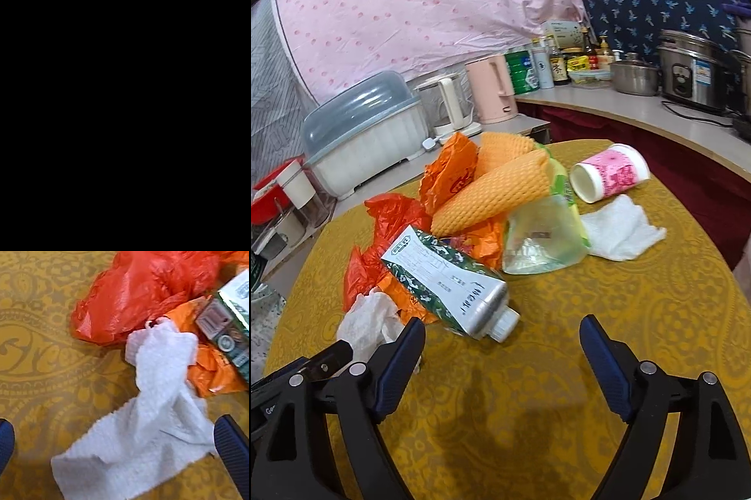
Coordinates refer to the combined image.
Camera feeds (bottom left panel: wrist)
Prompt: What is the distance between the camera and point [76, 262]?
(a) 229 millimetres (b) 129 millimetres (c) 408 millimetres
Response: a

Prompt: Looking at this photo, is point [140, 453] or the larger tissue located at [146, 425] farther from where the picture was taken?
(a) the larger tissue located at [146, 425] (b) point [140, 453]
Response: b

Prompt: Work out how far point [219, 295] is from the camera's viewpoint.
(a) 163 millimetres (b) 298 millimetres
Response: a

Prompt: What's farther from the viewpoint: point [107, 458] or point [208, 263]?
(a) point [107, 458] (b) point [208, 263]
Response: b

Prompt: I need to know: is point [244, 405] nearer the camera than point [146, 348] is?
(a) No (b) Yes
Response: a

Prompt: Please give distance of the larger tissue located at [146, 425] from point [208, 263].
(a) 91 millimetres (b) 256 millimetres (c) 152 millimetres (d) 54 millimetres
Response: c

Prompt: I need the actual distance from point [76, 262] to point [219, 295], not the on-screen one.
(a) 138 millimetres (b) 268 millimetres (c) 1008 millimetres (d) 520 millimetres
Response: a

